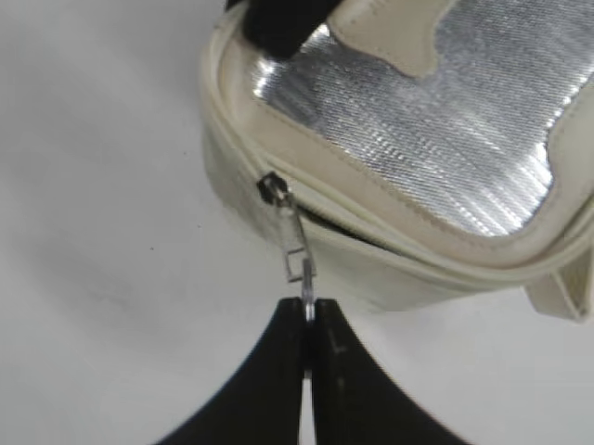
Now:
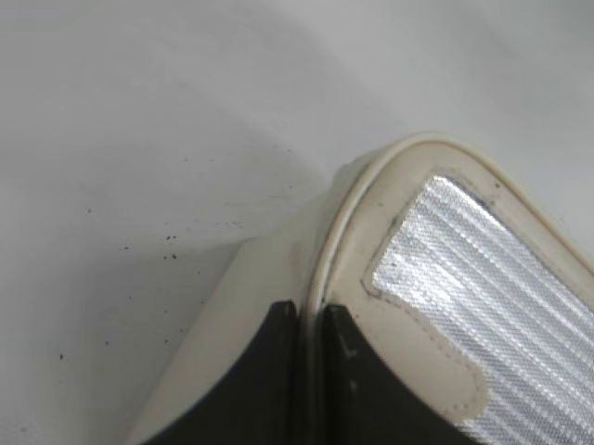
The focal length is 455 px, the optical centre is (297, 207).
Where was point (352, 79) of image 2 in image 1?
out of view
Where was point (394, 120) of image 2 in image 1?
out of view
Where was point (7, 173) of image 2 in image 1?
out of view
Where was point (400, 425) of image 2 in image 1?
on the gripper
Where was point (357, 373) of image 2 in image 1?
on the gripper
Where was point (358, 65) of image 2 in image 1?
out of view
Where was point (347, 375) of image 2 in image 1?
on the gripper
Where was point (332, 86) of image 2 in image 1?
out of view
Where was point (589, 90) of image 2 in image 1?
out of view
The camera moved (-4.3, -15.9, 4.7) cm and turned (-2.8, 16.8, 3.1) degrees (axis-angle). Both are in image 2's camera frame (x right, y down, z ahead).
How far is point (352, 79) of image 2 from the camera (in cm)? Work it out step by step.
In image 1: out of view, so can't triangulate
Estimated depth ≈ 31.8 cm
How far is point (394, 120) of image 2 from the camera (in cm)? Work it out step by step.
In image 1: out of view, so can't triangulate
Estimated depth ≈ 32.0 cm
